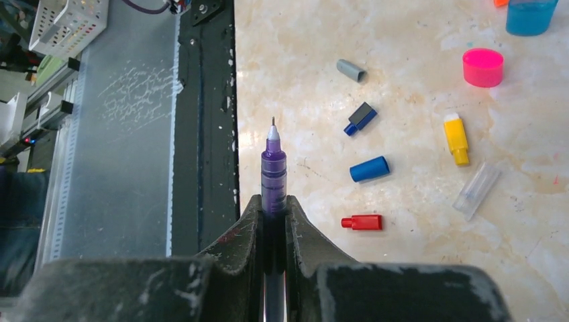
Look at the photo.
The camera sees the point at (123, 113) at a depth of 54.3 cm.
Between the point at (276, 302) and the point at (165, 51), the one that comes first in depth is the point at (276, 302).
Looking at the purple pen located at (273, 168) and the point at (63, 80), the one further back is the point at (63, 80).
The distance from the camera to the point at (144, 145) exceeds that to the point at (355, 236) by 21.7 cm.
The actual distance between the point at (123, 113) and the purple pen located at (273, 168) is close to 53.6 cm.
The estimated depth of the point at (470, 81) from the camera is 22.8 cm.
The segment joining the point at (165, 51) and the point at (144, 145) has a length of 16.9 cm.
